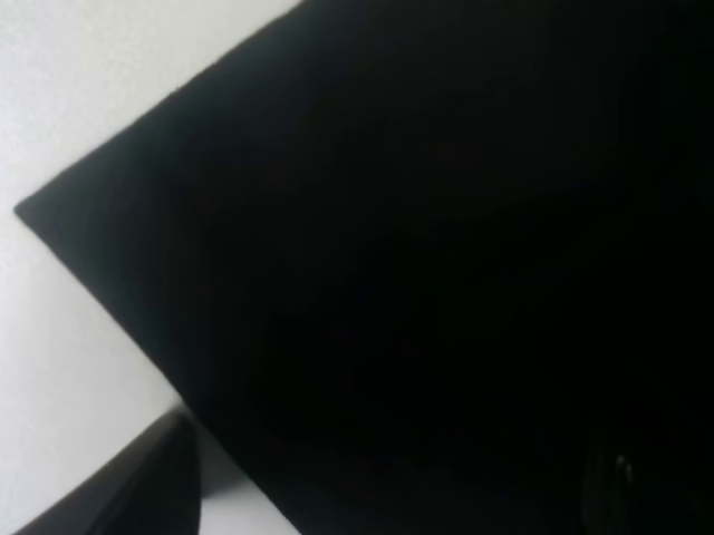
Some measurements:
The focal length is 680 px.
Operator: What depth does the camera see point x=89, y=376 at in centimetres?
Robot: 12 cm from the camera.
Operator: Distance, point x=306, y=32 to point x=81, y=69 in centimetres?
Robot: Straight line: 4 cm.
Operator: Can you tell how far point x=105, y=187 is from the camera in centimetres?
Robot: Approximately 11 cm.
